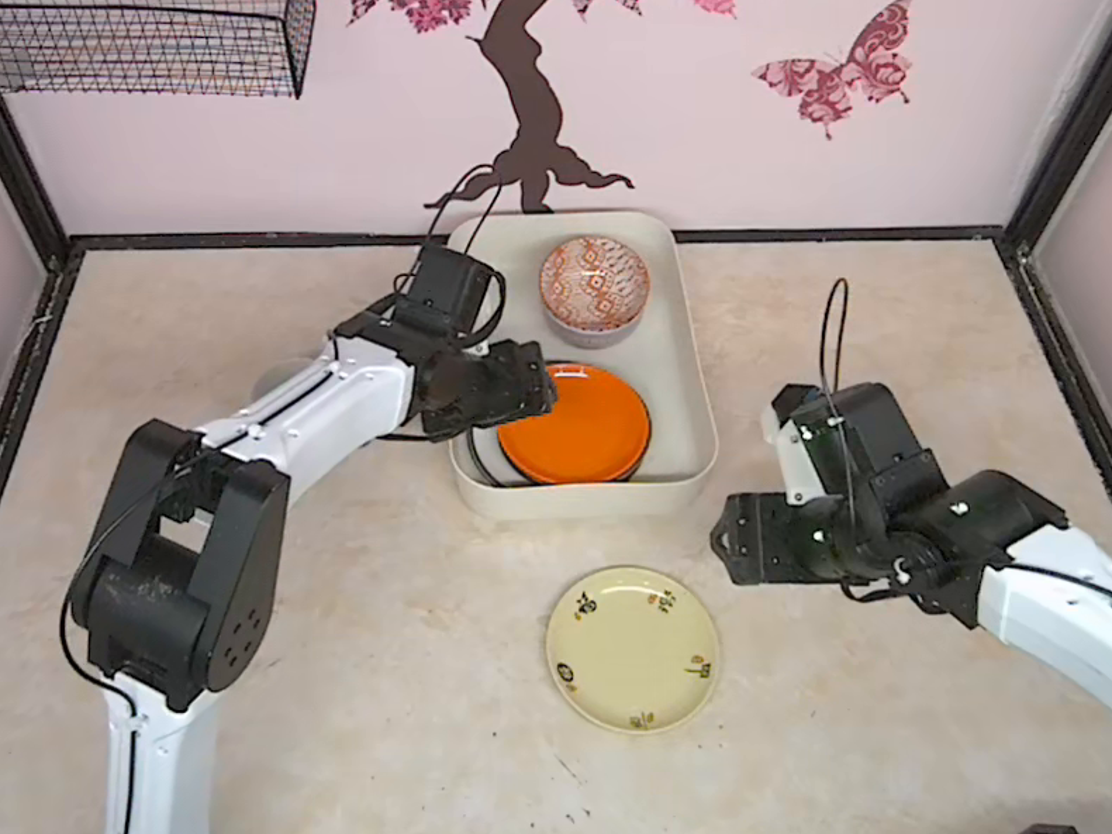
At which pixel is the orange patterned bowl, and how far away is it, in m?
(594, 290), 1.128 m
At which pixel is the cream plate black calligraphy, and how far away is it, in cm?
(631, 645), 90.4 cm
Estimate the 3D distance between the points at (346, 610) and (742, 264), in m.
0.61
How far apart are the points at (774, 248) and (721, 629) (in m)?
0.49
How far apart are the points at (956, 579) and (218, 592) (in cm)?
40.8
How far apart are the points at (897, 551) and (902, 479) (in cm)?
6.0
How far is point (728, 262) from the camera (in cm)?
121.5
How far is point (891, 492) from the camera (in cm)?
63.4
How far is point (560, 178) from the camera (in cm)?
122.3
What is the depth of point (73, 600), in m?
0.55
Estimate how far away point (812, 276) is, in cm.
120.8
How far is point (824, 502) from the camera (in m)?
0.72
